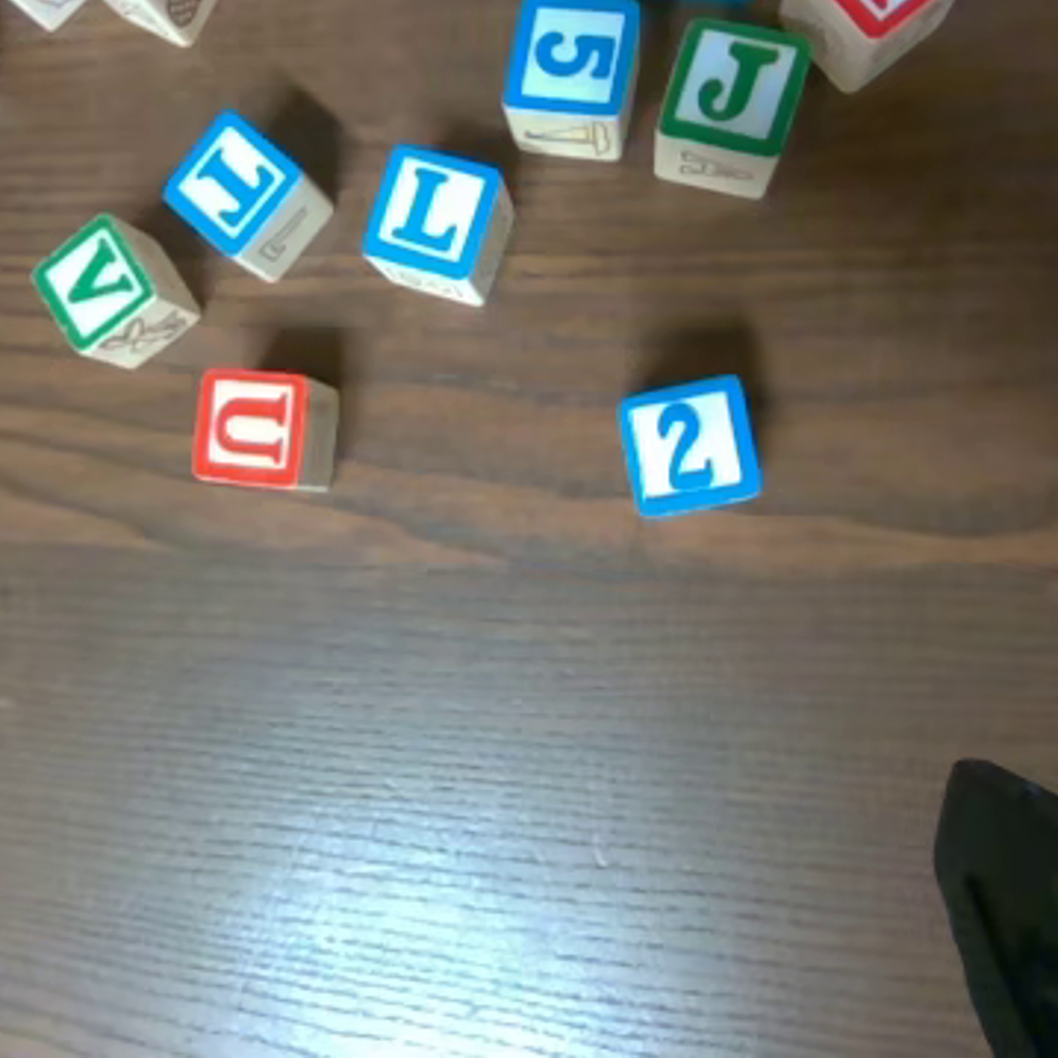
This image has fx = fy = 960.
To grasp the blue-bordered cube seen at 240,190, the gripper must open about 0.039 m.
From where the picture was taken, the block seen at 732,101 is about 0.228 m away.
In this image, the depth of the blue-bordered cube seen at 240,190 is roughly 0.256 m.
